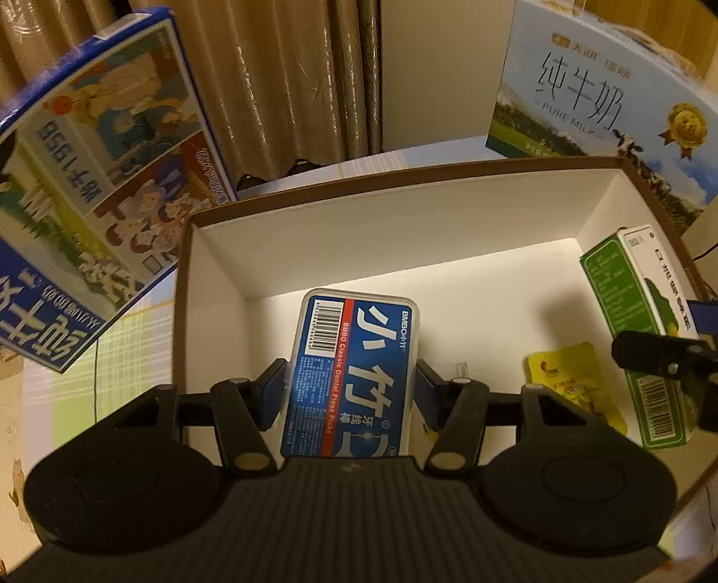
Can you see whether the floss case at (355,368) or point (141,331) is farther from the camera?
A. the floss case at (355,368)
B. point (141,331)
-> B.
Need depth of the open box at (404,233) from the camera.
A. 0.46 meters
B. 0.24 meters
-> B.
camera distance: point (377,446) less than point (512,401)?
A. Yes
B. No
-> B.
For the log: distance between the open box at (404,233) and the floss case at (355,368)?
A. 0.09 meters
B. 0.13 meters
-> B.
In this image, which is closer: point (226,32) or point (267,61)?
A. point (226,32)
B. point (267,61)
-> A.
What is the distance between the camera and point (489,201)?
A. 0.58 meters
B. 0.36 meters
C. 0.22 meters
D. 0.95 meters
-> C.
